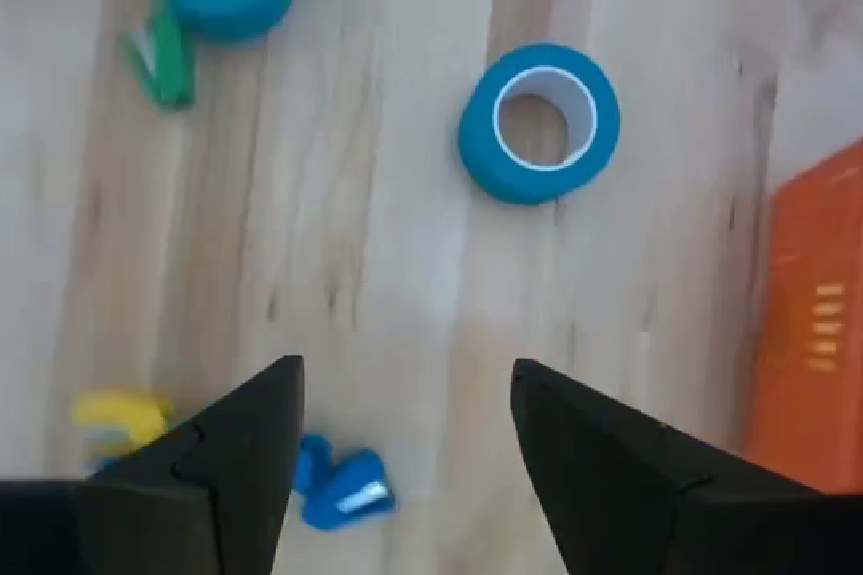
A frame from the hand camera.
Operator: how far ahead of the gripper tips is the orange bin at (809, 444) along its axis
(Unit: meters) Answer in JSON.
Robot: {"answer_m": 0.062}
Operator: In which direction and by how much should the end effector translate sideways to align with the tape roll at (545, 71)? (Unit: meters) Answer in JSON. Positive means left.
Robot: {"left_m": -0.064}
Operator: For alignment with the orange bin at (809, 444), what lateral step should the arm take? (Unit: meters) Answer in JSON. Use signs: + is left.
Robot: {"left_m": -0.154}
